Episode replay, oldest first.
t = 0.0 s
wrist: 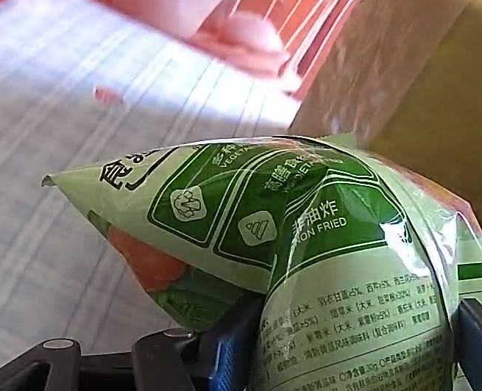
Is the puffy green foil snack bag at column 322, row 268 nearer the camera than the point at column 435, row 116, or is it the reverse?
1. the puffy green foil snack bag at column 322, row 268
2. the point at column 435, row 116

1

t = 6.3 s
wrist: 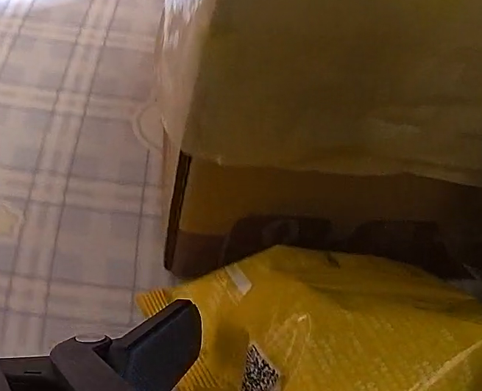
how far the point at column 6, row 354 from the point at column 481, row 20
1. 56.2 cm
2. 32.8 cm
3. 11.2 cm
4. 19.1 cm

4

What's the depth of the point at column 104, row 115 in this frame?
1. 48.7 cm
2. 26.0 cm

2

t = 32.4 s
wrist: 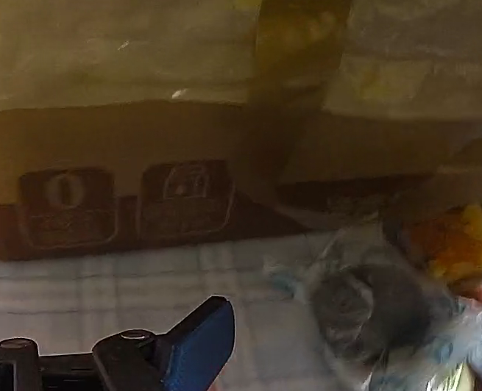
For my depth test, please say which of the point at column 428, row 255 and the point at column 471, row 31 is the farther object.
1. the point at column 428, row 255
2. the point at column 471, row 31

1

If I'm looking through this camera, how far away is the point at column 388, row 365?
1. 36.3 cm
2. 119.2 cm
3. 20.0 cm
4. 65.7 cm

3

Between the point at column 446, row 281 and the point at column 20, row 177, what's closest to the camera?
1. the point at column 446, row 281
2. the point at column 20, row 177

2

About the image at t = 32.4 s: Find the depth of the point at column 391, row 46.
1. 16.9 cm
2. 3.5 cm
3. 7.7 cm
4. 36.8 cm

1

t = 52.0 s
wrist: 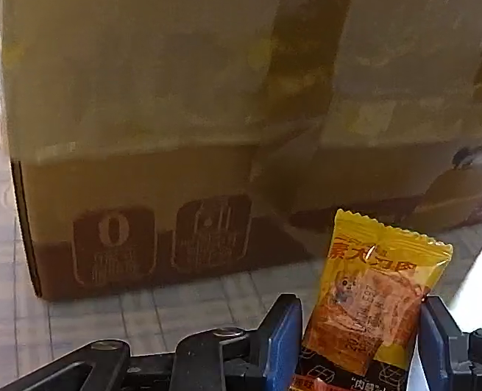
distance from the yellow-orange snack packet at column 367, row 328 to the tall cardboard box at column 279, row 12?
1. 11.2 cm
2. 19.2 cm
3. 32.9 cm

1

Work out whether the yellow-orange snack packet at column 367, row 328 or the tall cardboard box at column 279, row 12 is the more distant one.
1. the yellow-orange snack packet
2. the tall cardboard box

2

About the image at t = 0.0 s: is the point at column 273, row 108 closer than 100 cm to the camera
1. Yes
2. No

1

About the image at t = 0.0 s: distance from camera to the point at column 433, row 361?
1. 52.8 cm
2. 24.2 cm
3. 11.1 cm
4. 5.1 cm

3

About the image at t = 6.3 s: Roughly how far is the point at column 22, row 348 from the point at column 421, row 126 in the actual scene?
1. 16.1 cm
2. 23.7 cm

1

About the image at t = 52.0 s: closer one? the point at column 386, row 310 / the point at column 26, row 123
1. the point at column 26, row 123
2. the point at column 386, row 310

2

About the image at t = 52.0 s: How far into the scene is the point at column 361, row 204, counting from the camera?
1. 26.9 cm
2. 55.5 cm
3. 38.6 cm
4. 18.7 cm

1

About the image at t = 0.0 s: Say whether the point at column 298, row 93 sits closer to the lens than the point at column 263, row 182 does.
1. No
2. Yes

1

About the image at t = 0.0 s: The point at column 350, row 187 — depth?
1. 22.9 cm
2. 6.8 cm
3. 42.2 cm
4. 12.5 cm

4

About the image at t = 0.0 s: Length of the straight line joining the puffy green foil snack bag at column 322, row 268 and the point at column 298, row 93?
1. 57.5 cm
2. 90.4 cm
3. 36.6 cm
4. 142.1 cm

1

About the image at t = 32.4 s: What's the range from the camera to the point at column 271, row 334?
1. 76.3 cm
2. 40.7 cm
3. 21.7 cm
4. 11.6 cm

3

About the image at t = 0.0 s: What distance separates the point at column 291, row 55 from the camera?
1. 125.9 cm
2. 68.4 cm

2

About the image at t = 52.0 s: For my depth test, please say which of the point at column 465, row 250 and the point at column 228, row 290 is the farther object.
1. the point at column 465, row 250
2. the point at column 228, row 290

1

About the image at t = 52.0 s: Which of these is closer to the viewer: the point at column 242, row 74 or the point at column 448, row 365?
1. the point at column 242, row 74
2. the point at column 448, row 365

2

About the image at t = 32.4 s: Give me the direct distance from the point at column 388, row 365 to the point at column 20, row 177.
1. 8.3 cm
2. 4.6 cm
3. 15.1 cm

3

